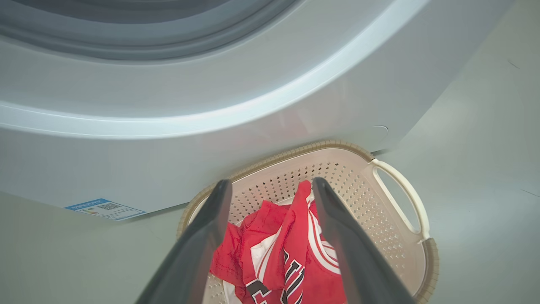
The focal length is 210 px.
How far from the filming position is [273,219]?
29.1 cm

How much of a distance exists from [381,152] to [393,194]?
0.082 meters

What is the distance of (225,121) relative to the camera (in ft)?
0.626

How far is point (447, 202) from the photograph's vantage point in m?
0.362

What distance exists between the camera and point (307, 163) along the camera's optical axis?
0.275m

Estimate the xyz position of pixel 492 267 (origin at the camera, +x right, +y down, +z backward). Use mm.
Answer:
(370, 177, -315)

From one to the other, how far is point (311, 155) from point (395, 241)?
0.151 m

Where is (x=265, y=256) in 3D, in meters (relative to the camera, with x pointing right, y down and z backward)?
(-0.006, 0.121, -0.262)

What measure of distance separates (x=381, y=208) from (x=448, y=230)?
182mm

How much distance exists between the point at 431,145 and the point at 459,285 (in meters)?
0.255

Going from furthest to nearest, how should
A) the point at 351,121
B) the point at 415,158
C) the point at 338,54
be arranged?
the point at 415,158 → the point at 351,121 → the point at 338,54

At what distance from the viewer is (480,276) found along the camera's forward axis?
30.8 cm

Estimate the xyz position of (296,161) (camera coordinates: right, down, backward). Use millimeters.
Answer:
(35, -1, -267)

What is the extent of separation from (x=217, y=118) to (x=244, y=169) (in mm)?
100

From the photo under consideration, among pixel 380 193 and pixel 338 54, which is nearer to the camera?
pixel 338 54

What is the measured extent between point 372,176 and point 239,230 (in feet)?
0.667

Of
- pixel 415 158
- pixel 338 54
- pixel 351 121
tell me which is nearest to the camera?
pixel 338 54

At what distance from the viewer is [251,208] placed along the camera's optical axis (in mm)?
316

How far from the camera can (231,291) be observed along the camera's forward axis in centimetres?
27.2

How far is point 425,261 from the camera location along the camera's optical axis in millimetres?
209

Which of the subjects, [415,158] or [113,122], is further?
[415,158]

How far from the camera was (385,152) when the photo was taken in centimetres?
38.9
